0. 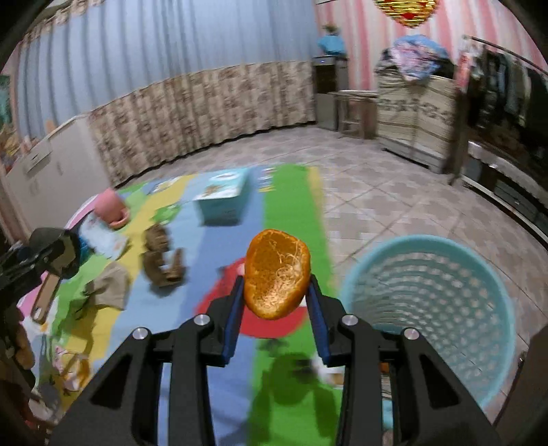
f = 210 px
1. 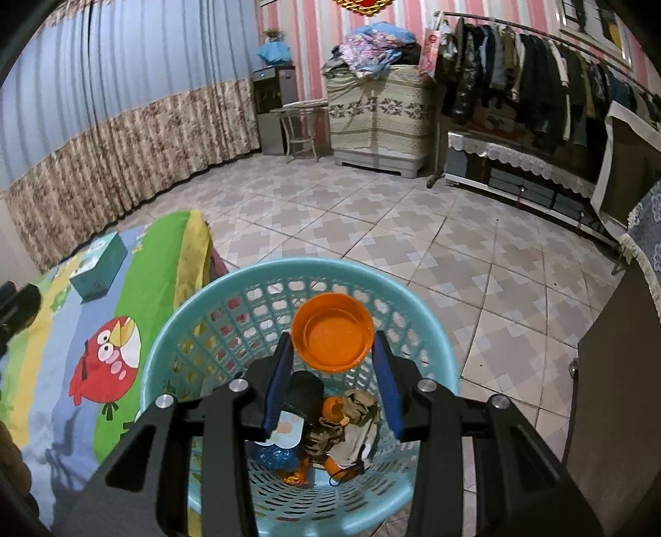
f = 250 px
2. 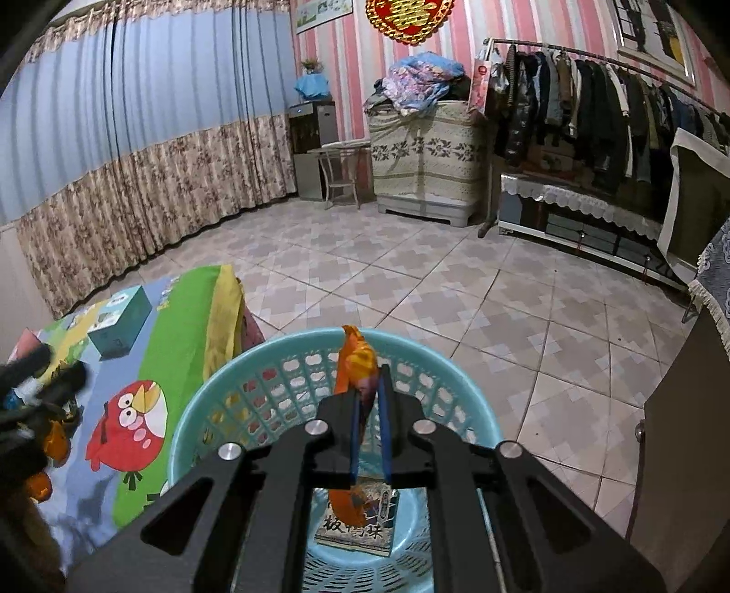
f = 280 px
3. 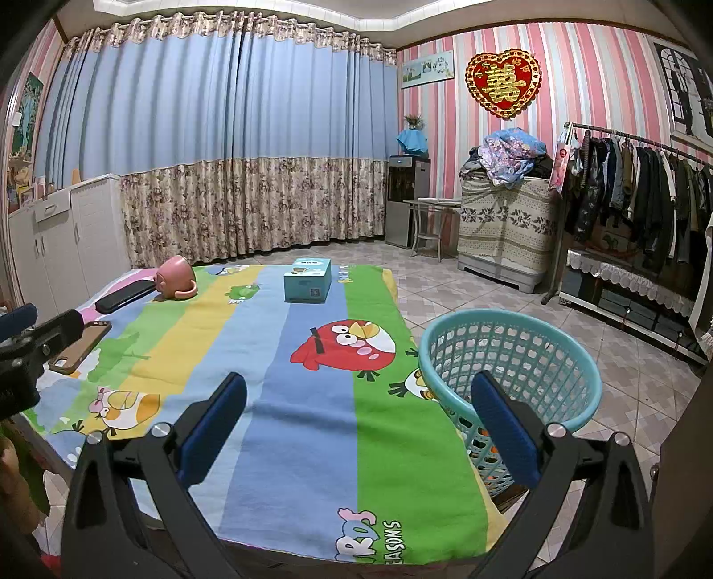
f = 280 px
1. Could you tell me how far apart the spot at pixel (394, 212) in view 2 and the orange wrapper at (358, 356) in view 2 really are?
Around 216.6 cm
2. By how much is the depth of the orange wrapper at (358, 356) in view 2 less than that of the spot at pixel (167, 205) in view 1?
167.7 cm
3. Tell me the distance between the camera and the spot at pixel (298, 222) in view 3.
Around 271.7 cm
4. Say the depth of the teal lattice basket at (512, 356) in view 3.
Around 39.2 cm
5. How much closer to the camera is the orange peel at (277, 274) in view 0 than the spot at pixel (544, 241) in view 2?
147.3 cm
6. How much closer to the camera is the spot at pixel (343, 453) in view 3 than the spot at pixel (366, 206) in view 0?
95.4 cm
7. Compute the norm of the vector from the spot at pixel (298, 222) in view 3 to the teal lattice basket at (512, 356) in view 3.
Around 261.0 cm
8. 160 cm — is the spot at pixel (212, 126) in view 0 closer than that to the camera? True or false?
False
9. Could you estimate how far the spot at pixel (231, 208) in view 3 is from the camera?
Around 222.3 cm
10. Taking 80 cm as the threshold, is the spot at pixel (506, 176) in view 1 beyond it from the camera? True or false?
True
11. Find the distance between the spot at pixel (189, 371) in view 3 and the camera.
Around 27.0 cm
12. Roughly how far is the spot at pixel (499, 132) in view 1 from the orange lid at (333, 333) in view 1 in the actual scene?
Around 213.3 cm
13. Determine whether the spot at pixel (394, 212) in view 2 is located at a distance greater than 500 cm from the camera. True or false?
False
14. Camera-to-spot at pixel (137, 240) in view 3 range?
Around 173.8 cm
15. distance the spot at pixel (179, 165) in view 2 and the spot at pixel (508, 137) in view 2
Around 251.2 cm
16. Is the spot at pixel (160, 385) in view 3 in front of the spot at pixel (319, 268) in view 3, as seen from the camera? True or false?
True
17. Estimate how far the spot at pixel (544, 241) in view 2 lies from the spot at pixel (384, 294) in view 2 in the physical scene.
Around 123.6 cm
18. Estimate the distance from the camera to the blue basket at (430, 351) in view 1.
Around 18.4 cm
